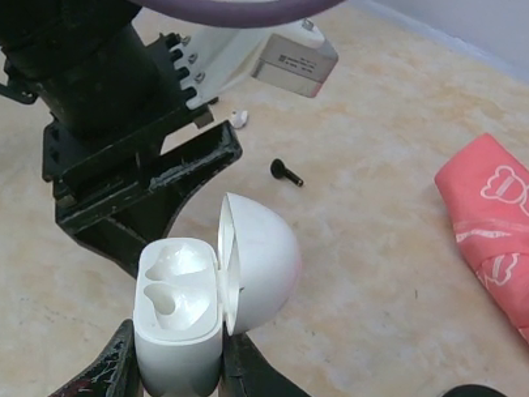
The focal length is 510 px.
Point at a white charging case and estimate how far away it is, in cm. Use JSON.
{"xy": [195, 290], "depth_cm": 12.0}
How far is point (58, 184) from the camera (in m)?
0.255
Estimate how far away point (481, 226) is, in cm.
36.2
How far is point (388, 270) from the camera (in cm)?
37.8
